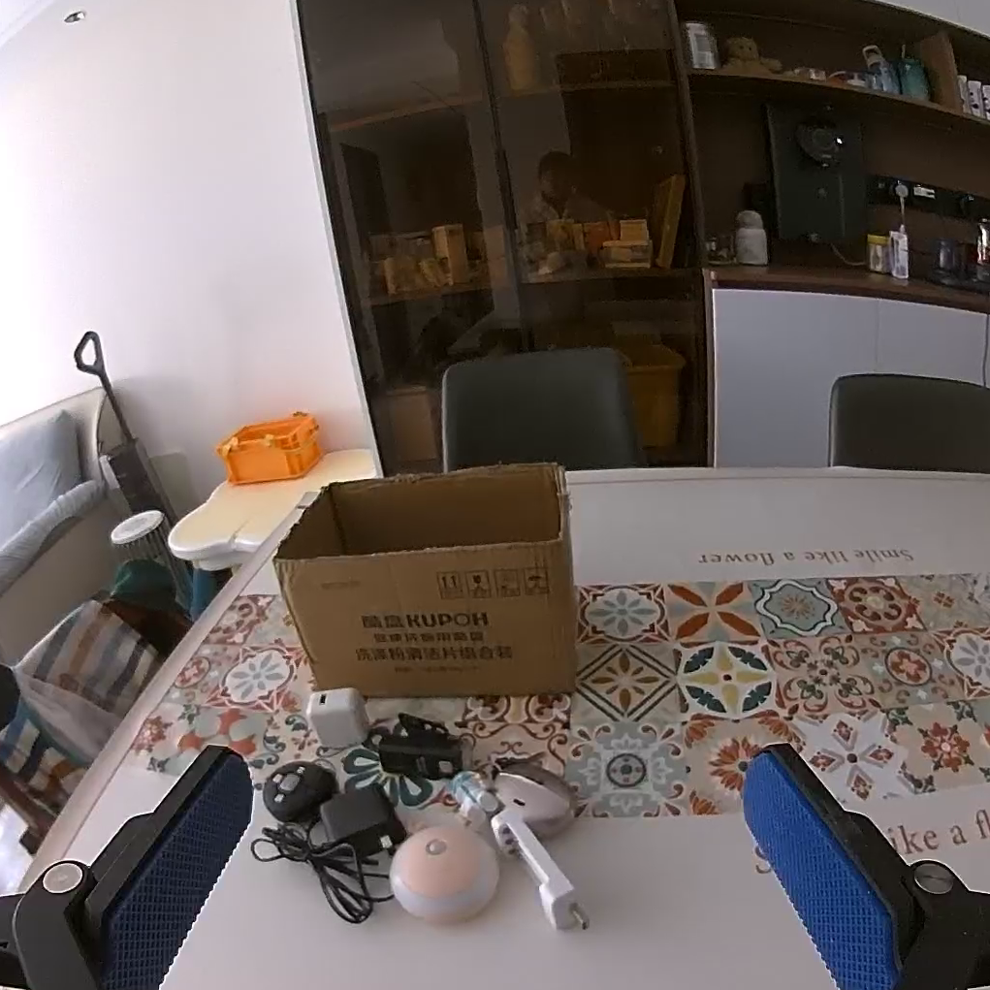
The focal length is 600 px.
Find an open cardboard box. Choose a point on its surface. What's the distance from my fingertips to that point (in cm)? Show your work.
Where the fingertips would meet: pixel (502, 745), depth ≈ 12.9 cm
Open cardboard box: pixel (435, 597), depth ≈ 45.3 cm
Ahead = object depth - fingertip depth = 45.3 - 12.9 = 32.4 cm
Right of the fingertips ≈ -4.8 cm
Down from the fingertips ≈ -2.4 cm
Straight-line distance = √(ahead² + right² + down²) = √(32.4² + (-4.8)² + (-2.4)²) = 32.8 cm
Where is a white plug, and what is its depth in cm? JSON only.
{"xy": [542, 869], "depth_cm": 32.4}
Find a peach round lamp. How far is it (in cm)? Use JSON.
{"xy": [442, 876], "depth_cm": 34.3}
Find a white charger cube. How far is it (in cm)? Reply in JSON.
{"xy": [335, 716], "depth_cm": 47.0}
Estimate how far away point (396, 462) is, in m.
1.603
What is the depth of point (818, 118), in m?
1.045
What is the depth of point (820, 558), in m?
0.625
